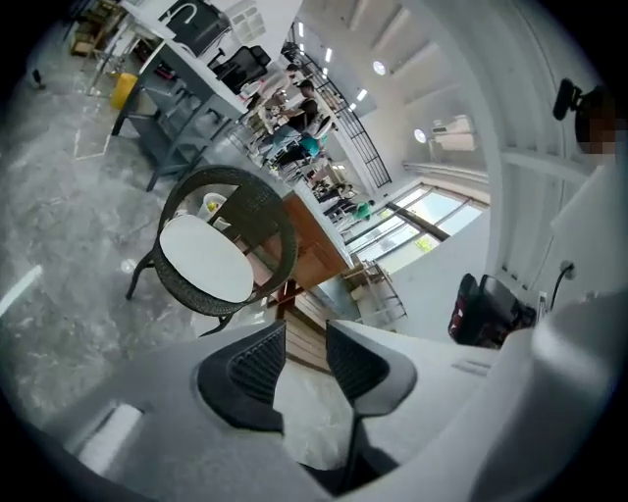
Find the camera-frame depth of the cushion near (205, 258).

0.473 meters

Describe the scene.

A wide, tilted fisheye view shows a bright indoor workspace with a shiny grey floor and white walls. A dark woven chair stands near a wooden piece of furniture, with a grey shelved table behind it. Farther back, people are gathered around cluttered work tables, and large windows let in daylight.

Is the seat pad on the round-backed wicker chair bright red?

No, it's white.

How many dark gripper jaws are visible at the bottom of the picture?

Two.

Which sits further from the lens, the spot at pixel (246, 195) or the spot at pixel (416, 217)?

the spot at pixel (416, 217)

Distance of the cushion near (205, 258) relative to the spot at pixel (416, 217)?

4.987 meters

